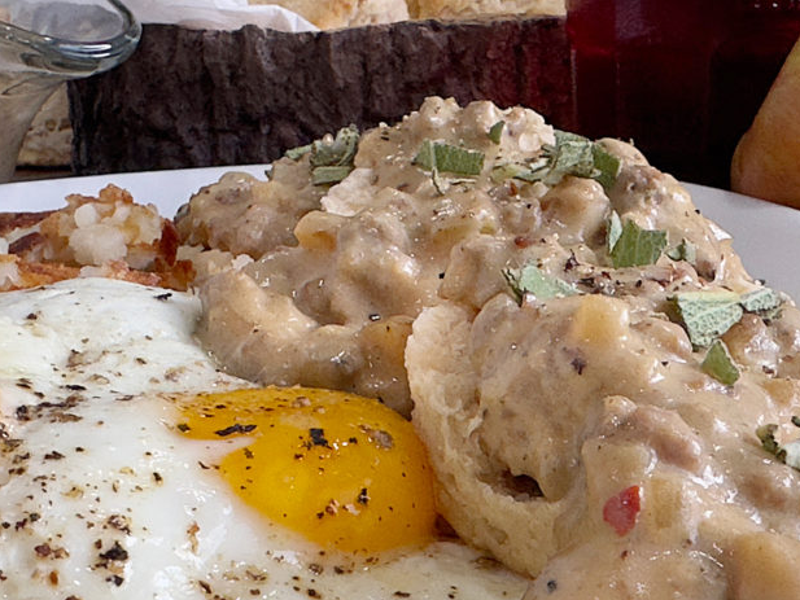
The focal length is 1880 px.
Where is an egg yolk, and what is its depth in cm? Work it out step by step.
Position in the image: (322, 465)
Opposite edges: (179, 402), (433, 513)
Size in pixels = sqrt((433 - 179)^2 + (513 - 402)^2) = 277 px
Actual size: about 4.4 cm
Depth = focal length * actual size / size in pixels = 1880 * 4.4 / 277 = 29.9 cm
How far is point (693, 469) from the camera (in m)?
0.271
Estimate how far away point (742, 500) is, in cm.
27.2
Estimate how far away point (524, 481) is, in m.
0.294
